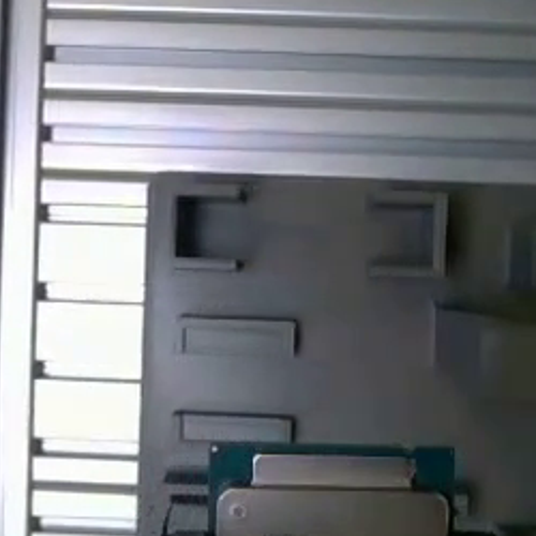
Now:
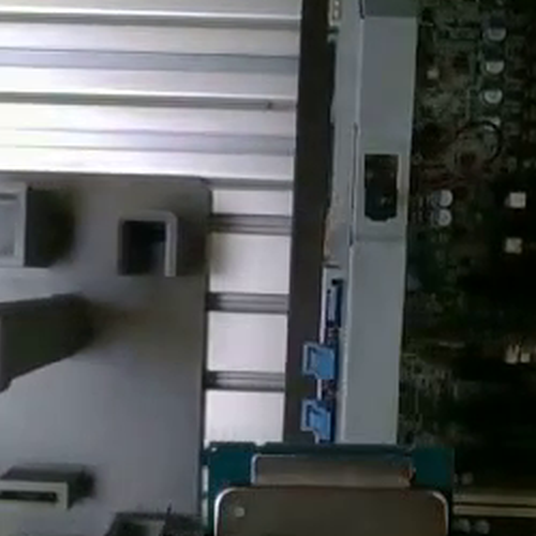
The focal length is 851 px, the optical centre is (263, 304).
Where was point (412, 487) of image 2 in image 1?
on the gripper
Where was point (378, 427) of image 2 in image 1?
out of view
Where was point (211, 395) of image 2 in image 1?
out of view
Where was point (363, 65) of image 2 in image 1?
out of view
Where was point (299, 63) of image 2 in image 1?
out of view
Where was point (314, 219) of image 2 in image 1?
out of view
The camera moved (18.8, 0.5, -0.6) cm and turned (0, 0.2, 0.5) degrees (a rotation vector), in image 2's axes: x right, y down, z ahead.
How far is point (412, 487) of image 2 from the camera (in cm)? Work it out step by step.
Match in image 1: it moves with the camera, so can't triangulate
Estimated depth ~ 15.7 cm
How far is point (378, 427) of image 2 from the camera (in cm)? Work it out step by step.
Match in image 1: out of view, so can't triangulate
Estimated depth ~ 25.4 cm
